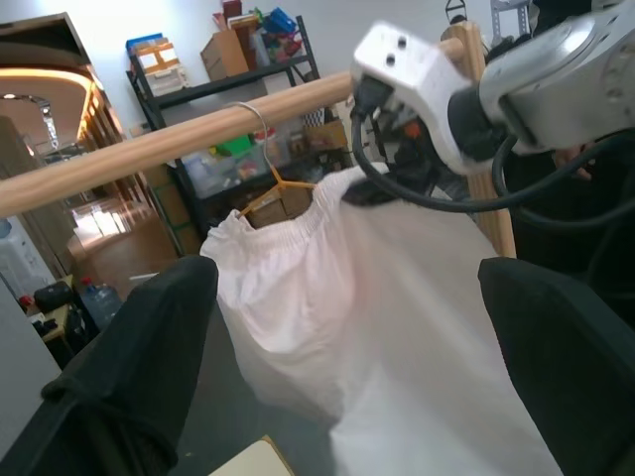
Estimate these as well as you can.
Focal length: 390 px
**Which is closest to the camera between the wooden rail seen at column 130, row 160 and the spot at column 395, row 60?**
The closer one is the spot at column 395, row 60.

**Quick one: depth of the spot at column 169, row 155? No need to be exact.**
About 38 centimeters from the camera.

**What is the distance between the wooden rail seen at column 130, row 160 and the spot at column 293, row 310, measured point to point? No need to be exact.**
Around 21 centimeters, point to point.

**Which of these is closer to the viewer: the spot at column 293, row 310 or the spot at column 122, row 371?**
It's the spot at column 122, row 371.

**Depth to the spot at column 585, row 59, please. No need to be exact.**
It's about 20 centimeters away.

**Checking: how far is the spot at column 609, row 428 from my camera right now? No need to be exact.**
Looks like 6 centimeters.

